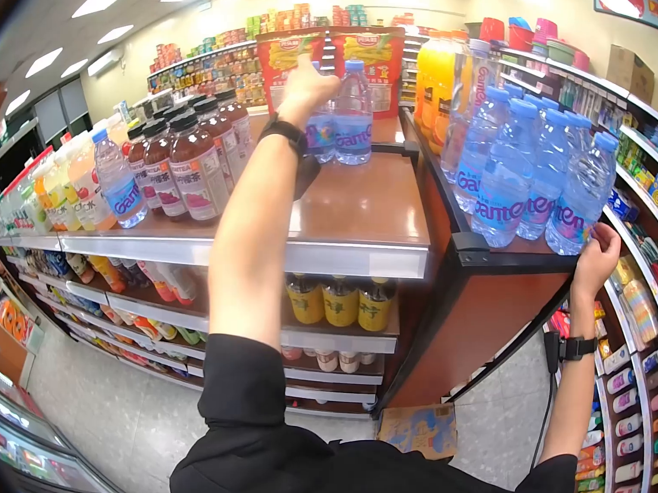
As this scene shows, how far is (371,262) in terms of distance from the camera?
1.087 ft

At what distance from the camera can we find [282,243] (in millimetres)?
270

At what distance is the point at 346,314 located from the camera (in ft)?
1.625

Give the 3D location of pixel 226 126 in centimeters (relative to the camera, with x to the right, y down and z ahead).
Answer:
(-16.7, -19.3, 37.3)

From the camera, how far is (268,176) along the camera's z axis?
0.257 meters

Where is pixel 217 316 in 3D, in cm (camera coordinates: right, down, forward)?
(-10.0, 6.1, 21.4)

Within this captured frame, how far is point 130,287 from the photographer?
668mm

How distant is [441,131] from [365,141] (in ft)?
0.523

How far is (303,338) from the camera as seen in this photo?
0.537m

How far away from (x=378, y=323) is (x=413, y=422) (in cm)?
72.6

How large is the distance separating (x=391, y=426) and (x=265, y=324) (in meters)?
0.965

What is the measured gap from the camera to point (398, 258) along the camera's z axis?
32.5 cm

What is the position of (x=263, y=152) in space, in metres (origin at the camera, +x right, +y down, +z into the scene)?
(-0.072, -0.102, 0.270)

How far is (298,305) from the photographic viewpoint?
1.627 feet

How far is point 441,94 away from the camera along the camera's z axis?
0.413m
